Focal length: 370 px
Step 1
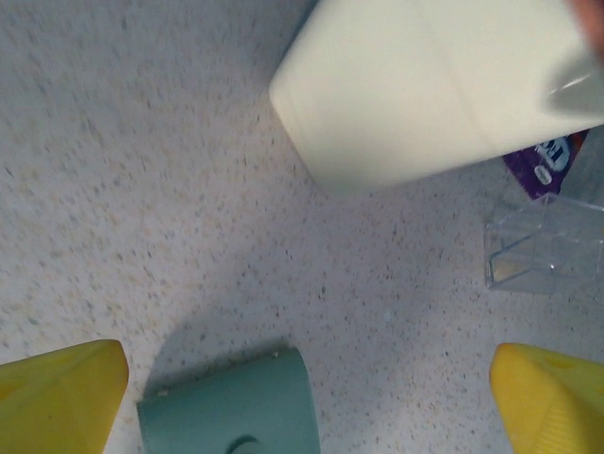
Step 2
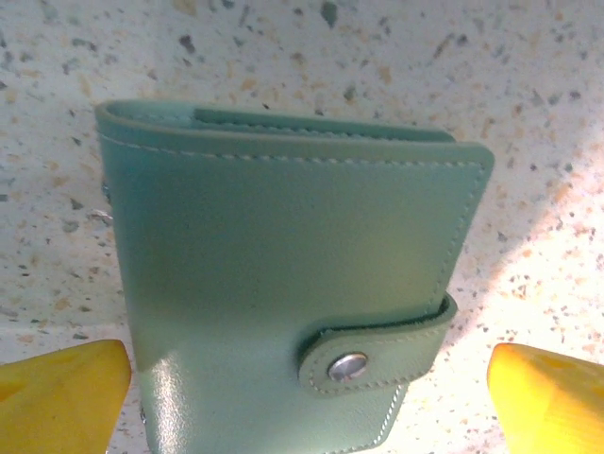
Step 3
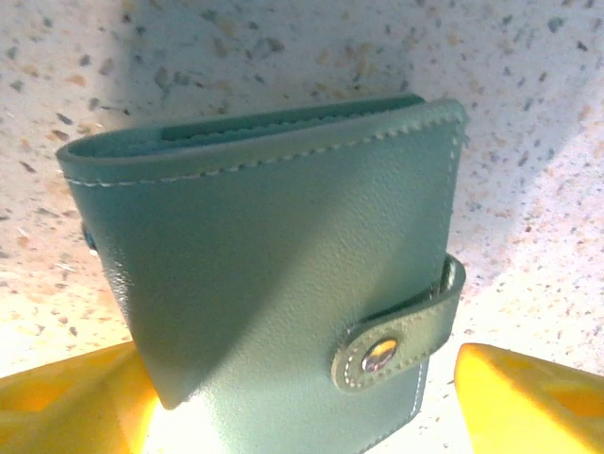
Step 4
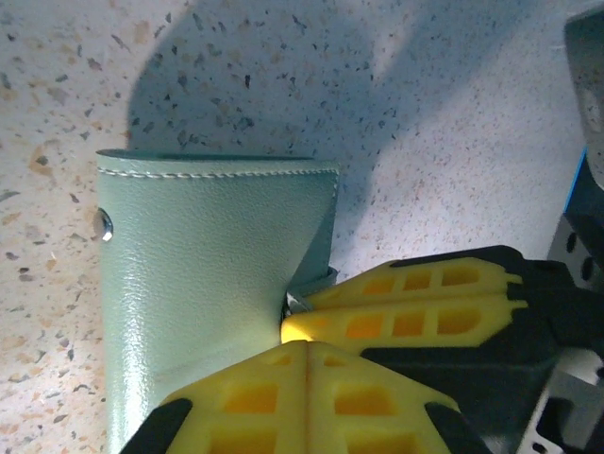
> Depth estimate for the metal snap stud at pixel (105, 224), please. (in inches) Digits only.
3
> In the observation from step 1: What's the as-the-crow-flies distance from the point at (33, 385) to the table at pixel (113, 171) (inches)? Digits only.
7
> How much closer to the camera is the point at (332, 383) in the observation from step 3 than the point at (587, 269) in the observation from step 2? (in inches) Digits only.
1
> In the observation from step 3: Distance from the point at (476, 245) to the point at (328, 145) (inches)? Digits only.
3
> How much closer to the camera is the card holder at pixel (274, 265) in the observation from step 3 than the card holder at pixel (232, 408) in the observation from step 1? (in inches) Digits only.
6
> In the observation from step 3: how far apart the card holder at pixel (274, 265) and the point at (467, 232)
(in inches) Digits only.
3
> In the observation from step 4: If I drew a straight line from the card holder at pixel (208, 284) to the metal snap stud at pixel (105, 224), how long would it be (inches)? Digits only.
1
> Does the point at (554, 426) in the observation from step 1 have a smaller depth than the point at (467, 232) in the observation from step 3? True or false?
True.
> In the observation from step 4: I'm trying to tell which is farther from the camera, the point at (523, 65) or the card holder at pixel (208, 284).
point at (523, 65)
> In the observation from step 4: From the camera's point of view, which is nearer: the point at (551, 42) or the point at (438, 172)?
point at (438, 172)
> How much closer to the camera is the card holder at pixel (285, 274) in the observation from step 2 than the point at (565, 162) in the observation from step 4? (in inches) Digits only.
14
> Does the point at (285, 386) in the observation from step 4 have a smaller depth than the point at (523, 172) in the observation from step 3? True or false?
True.
